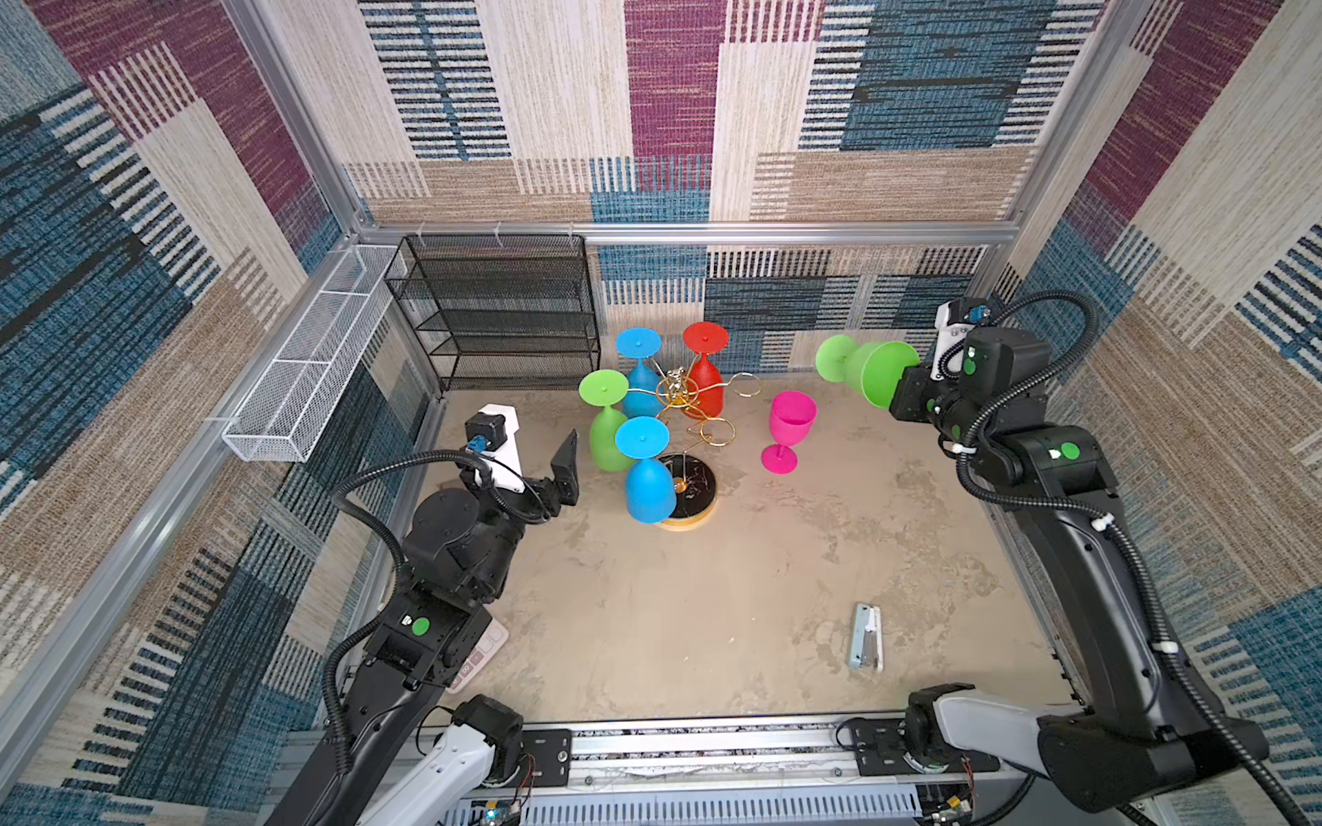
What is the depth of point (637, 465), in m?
0.779
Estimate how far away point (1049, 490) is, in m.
0.429
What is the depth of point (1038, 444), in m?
0.446
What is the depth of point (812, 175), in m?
0.901
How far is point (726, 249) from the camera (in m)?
1.021
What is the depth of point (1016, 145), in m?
0.869
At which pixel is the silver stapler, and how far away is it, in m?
(867, 621), 0.849 m
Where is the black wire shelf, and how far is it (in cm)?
(533, 299), 110.1 cm
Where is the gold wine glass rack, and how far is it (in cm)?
(695, 484), 101.9 cm
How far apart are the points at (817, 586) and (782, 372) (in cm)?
53.8
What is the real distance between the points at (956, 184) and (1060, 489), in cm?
71.0
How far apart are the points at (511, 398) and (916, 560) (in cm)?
89.7
